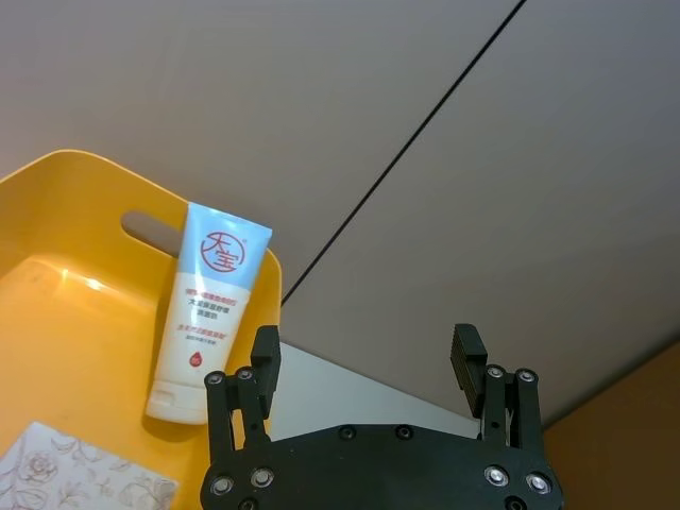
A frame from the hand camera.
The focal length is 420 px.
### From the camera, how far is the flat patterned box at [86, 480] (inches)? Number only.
9.5

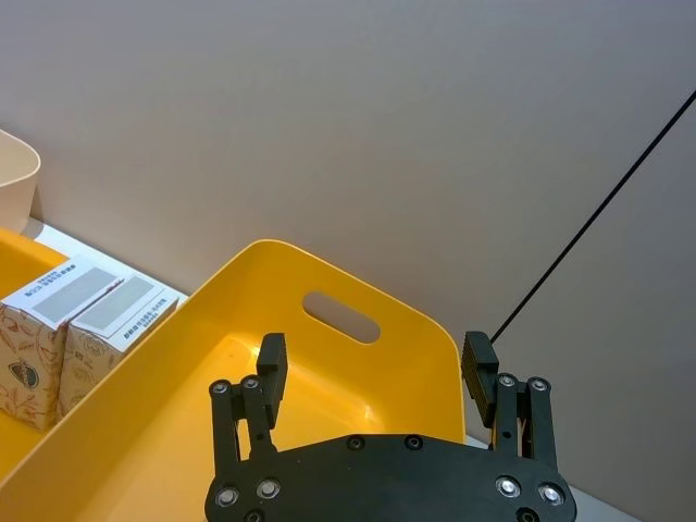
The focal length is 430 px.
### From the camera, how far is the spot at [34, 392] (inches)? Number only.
10.3

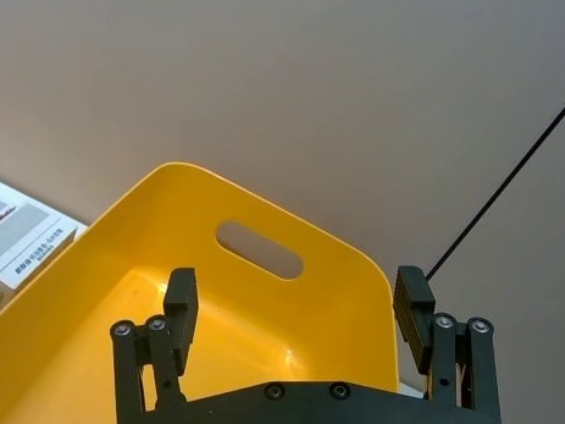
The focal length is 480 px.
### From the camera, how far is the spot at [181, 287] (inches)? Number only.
6.4

